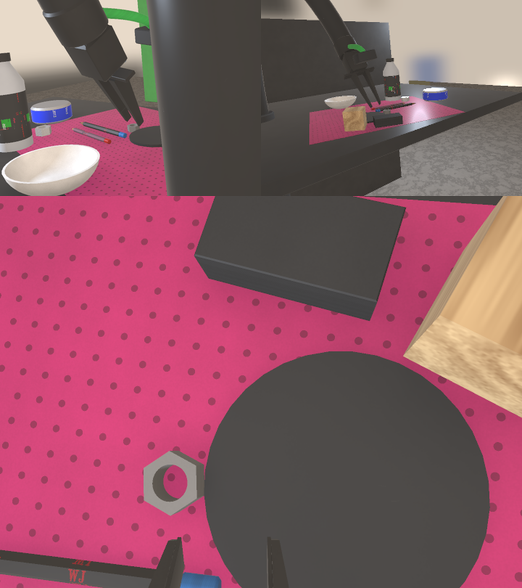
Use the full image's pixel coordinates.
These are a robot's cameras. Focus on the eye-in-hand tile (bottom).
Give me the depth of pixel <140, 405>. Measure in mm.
157 millimeters
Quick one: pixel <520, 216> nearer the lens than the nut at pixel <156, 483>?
Yes
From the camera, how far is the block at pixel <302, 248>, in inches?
5.3 inches
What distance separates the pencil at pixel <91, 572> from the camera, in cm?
14.2 centimeters
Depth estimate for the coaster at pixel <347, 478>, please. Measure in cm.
13.8 centimeters
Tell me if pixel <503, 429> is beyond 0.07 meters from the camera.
Yes
